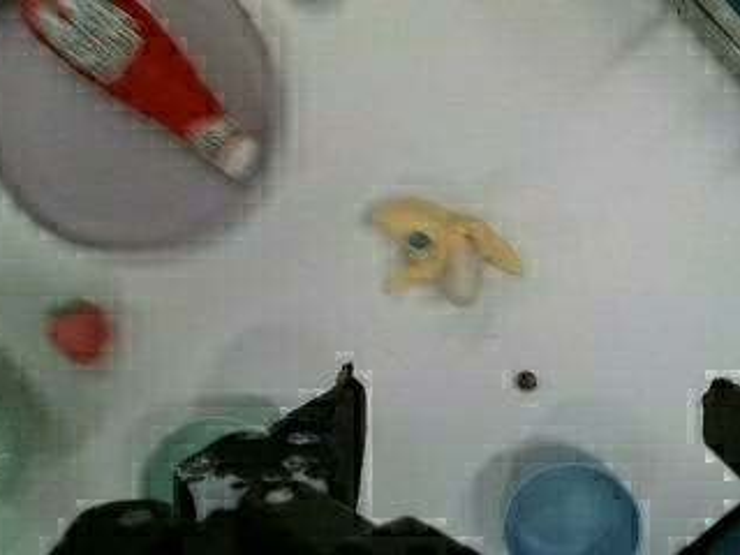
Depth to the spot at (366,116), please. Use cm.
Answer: 51.7 cm
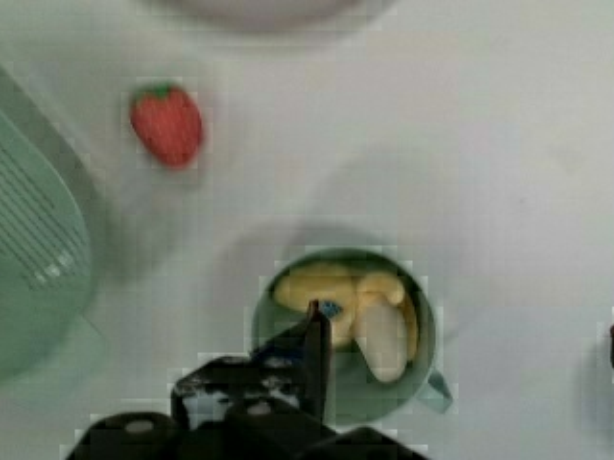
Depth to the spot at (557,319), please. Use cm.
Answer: 42.7 cm
